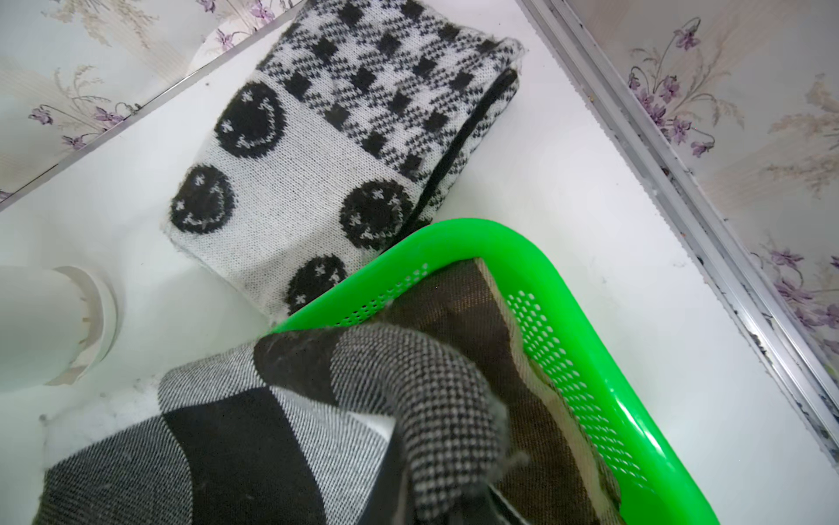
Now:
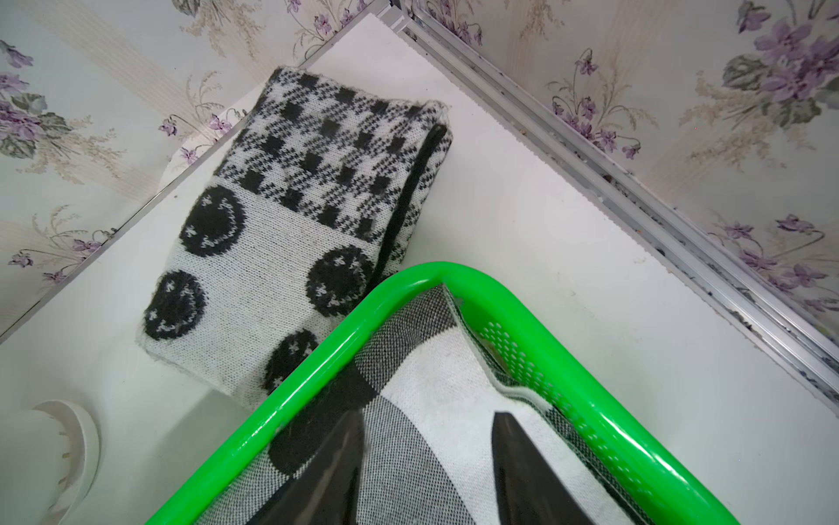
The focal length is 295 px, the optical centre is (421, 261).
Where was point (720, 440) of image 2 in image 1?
[704, 445]
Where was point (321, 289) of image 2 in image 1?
[356, 219]
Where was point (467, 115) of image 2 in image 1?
[538, 65]
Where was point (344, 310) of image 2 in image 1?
[376, 246]
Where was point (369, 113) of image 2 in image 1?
[435, 37]
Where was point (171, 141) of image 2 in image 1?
[208, 19]
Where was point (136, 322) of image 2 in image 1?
[160, 208]
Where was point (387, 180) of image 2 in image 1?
[444, 119]
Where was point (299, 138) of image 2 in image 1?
[354, 48]
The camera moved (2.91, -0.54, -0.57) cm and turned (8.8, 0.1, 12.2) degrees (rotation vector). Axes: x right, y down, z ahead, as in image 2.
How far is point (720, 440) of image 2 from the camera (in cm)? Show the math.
Same point in image 1: (704, 445)
Lens distortion: small, but non-square pixels can throw off triangulation
Depth ≈ 22.8 cm
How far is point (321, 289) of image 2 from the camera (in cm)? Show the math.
Same point in image 1: (356, 219)
Lens distortion: small
Corrected for the turn = (356, 219) rotated by (-8.8, -0.1, -12.2) degrees = (353, 279)
Parallax in x = 353 - 321 = 32 px
Pixels from centre = 353 - 421 = -68 px
Depth = (focal length * move right - pixels from centre * move ahead) / parallax = (295 * 2.91 - (-68) * (-0.57)) / 32 = (858.45 - 38.76) / 32 = 819.69 / 32 = 25.6 cm
